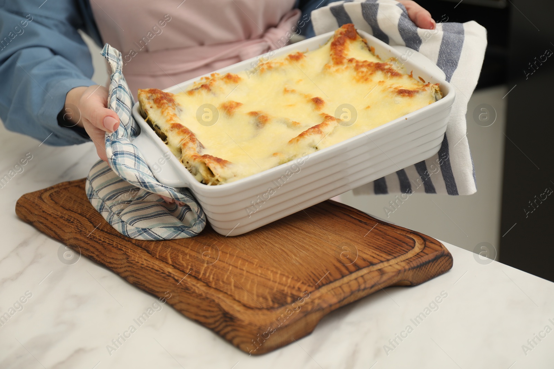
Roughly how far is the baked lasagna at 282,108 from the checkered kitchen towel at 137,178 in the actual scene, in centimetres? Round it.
18
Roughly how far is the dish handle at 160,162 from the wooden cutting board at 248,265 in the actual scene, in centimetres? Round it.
14
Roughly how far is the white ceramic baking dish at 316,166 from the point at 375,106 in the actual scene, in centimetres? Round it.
11
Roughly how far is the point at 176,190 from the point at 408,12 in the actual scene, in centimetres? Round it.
37
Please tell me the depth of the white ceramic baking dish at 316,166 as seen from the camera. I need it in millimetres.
685
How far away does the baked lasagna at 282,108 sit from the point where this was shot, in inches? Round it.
30
